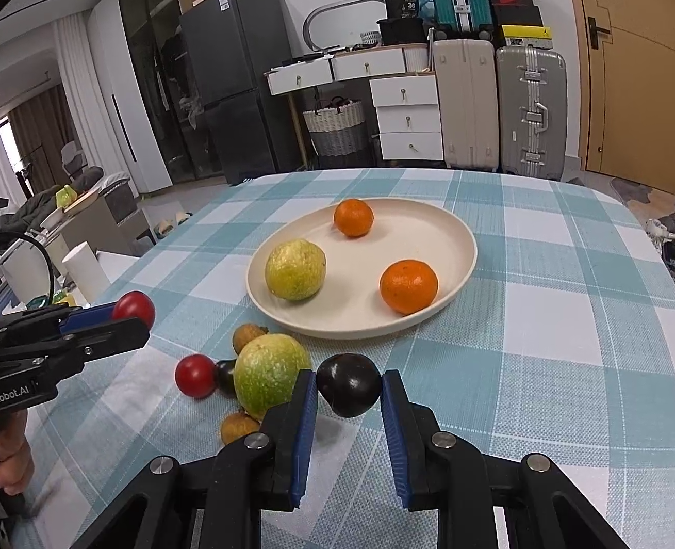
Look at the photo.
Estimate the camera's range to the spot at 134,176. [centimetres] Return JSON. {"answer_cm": 336.0}
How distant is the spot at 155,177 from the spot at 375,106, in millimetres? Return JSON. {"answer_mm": 2845}
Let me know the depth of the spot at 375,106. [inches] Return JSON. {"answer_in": 75.9}
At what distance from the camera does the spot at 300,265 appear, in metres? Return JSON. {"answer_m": 0.260}
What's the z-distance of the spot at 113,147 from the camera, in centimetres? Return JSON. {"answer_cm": 300.8}
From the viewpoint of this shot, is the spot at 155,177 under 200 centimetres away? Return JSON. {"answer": false}
